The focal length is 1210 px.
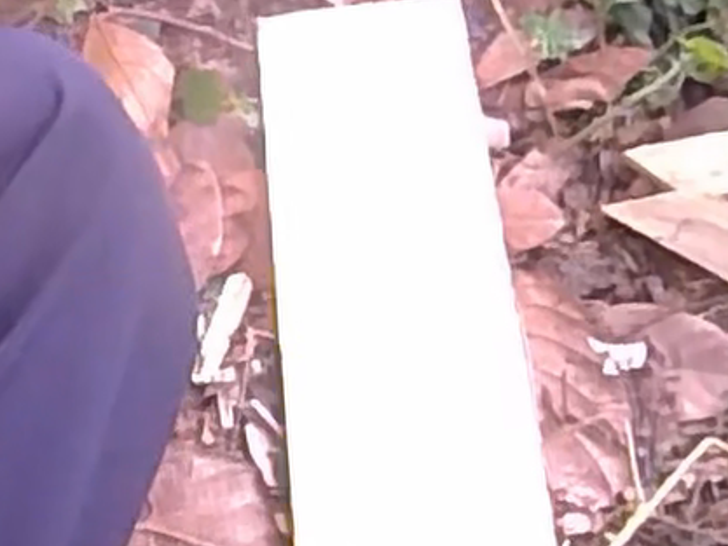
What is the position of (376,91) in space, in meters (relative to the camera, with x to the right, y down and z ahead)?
(0.006, -0.094, 0.629)

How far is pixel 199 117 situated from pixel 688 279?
0.262 metres

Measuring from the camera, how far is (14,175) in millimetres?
366

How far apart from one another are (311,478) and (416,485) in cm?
4.7

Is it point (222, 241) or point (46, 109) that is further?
point (222, 241)

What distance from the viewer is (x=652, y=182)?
0.592 metres

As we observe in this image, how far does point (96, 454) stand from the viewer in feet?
1.261

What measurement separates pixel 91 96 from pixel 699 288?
314 mm

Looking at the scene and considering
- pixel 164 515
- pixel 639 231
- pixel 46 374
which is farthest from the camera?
pixel 639 231

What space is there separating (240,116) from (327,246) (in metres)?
0.085

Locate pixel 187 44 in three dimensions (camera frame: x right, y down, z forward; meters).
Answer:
(-0.096, -0.125, 0.668)

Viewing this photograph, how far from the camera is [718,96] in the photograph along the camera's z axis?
24.00 inches

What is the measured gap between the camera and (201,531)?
1.721 feet

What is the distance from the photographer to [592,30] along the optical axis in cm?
64.9

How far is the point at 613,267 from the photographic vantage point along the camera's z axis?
1.890ft

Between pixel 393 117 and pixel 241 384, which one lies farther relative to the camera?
pixel 393 117

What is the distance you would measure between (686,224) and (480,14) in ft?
0.590

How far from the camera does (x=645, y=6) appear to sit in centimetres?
64.6

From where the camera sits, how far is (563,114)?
0.622m

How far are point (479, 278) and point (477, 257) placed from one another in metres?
0.011

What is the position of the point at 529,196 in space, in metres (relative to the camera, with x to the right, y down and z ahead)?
(0.082, -0.038, 0.597)

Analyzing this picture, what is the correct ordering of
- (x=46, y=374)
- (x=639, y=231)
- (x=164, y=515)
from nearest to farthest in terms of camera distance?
(x=46, y=374), (x=164, y=515), (x=639, y=231)

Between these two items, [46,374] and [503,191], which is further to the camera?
[503,191]
